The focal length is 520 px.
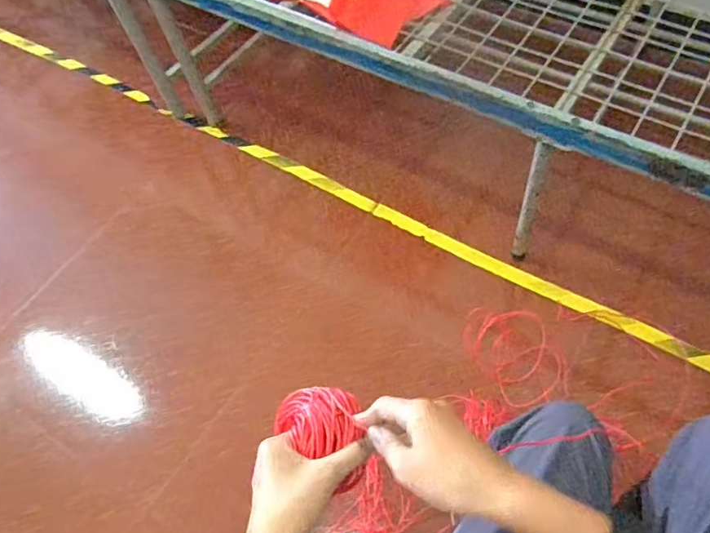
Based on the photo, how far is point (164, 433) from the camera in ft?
3.88

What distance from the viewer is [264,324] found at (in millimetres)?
1393

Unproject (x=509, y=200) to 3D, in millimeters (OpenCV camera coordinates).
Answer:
(448, -187, 1489)

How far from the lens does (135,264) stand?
159.1cm

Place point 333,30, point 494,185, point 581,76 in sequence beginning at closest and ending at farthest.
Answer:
point 581,76 → point 333,30 → point 494,185

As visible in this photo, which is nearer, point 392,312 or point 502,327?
point 502,327

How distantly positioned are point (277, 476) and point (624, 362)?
0.95m

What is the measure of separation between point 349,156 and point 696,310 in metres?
1.09

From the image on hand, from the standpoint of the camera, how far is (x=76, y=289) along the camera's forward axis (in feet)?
4.96

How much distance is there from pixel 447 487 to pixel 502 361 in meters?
0.83

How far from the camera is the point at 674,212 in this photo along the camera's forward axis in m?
1.30

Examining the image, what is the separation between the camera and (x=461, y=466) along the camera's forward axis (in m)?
0.33

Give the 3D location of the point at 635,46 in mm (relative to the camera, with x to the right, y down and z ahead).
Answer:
(545, -423, 1002)

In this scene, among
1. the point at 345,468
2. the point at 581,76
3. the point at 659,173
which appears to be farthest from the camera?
the point at 581,76

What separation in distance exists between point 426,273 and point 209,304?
0.60 m

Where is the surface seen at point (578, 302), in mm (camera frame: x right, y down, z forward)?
(519, 84, 1168)

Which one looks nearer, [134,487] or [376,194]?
[134,487]

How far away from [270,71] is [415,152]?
508mm

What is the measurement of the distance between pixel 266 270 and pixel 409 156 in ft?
1.76

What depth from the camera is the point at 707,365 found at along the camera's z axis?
1038 millimetres

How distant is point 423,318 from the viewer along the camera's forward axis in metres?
1.29

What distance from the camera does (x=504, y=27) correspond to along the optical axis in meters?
1.05
